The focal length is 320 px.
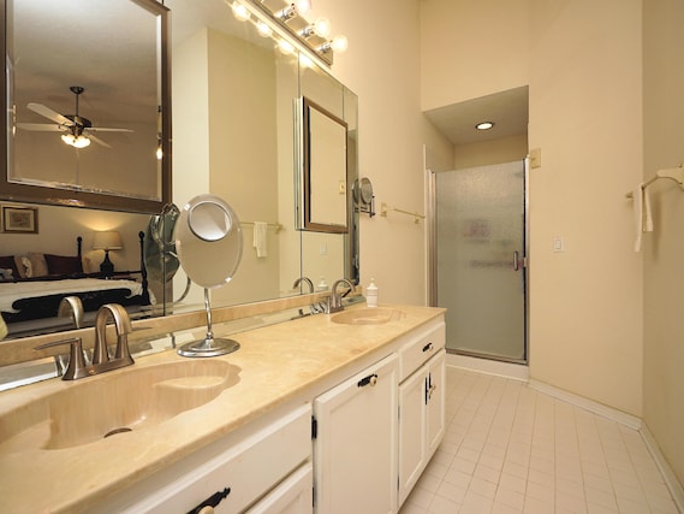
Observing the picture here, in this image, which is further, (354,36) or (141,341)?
(354,36)

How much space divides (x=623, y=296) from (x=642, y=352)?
333mm

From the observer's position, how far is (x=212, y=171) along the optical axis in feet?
3.82

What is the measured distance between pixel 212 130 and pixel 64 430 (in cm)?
97

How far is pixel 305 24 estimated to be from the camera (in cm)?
157

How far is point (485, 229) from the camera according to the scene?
281 cm

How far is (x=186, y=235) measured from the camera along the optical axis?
1.02m

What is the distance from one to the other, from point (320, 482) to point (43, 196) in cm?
97

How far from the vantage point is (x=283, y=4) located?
1451 mm

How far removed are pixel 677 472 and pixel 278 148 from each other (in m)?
2.23

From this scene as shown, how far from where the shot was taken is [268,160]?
54.9 inches

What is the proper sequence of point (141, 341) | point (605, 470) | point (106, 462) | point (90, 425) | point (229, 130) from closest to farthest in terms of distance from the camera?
point (106, 462)
point (90, 425)
point (141, 341)
point (229, 130)
point (605, 470)

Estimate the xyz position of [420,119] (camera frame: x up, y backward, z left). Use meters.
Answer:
(1.25, -2.88, -0.72)

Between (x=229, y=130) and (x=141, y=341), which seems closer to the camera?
(x=141, y=341)

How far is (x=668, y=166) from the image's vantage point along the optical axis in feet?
4.76

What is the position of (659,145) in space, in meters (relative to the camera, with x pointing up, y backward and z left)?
(0.57, -1.57, -1.61)

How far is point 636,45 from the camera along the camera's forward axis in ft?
6.03

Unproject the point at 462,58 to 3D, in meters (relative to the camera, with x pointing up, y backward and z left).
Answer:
(1.70, -2.70, -1.03)

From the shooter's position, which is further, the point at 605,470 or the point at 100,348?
the point at 605,470

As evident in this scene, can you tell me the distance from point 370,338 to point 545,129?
2.24 m

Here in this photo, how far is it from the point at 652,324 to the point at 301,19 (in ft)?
8.00

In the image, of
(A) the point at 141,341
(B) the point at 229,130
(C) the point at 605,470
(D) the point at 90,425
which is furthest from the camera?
(C) the point at 605,470

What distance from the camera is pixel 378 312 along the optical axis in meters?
1.67
